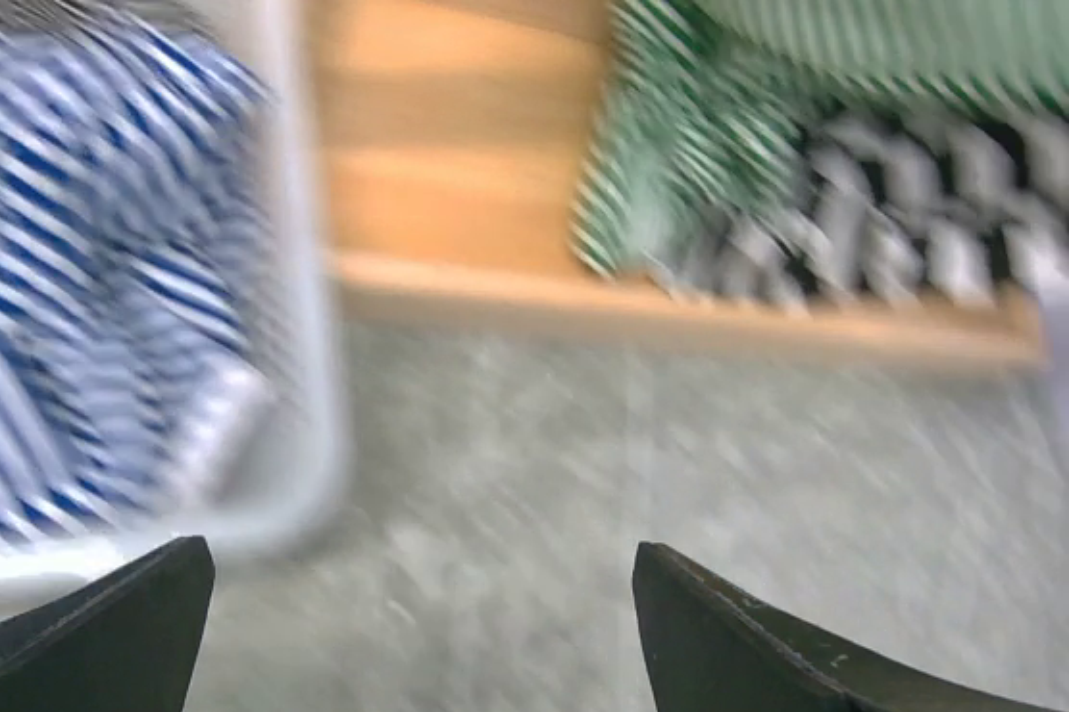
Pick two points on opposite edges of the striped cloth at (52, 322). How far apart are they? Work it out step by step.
True size ≈ 16.3 cm
Opposite edges: (52, 37), (52, 534)
Size in the image = 534 - 37 = 497 px
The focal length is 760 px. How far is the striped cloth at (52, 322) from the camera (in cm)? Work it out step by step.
Depth = focal length · true size / size in the image = 760 · 16.3 / 497 = 24.9 cm
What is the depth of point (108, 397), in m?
0.255
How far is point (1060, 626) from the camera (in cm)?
57.8
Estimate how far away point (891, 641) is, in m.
0.511
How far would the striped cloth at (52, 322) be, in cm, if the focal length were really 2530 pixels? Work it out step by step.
Depth = focal length · true size / size in the image = 2530 · 16.3 / 497 = 83.0 cm
